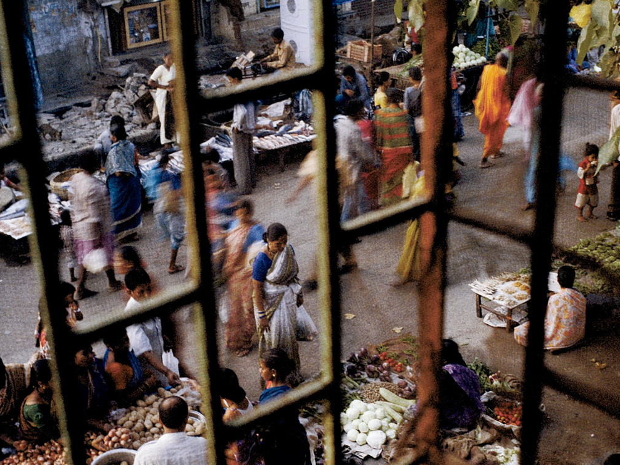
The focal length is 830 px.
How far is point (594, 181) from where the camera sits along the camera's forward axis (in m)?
9.88

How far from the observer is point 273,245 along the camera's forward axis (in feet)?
21.7

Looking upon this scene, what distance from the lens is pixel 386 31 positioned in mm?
18890

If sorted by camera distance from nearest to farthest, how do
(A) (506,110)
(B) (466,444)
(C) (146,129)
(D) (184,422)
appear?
(D) (184,422), (B) (466,444), (A) (506,110), (C) (146,129)

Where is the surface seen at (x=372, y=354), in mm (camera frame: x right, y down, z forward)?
(560, 1099, 7541)

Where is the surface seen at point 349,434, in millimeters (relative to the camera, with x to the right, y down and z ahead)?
(308, 1589, 6561)

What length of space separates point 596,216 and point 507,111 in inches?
90.3

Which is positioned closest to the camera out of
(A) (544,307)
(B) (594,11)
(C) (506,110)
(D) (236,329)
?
(A) (544,307)

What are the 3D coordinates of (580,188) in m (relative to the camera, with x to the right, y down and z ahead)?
(3.28, -0.54, 10.18)

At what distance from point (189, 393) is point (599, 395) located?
4974 millimetres

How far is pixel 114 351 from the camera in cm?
595

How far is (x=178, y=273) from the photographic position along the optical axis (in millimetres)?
9175

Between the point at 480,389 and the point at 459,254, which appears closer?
the point at 480,389

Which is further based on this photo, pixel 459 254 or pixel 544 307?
pixel 459 254

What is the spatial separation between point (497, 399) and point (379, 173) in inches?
83.0

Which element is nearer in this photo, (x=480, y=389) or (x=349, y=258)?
(x=480, y=389)

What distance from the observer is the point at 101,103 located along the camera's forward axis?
549 inches

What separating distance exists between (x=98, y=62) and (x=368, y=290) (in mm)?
8799

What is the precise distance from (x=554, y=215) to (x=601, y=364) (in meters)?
6.45

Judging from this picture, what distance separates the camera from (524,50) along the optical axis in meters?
1.99

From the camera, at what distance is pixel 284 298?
6.82 meters

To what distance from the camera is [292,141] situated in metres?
11.8

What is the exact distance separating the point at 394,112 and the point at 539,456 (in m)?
3.44
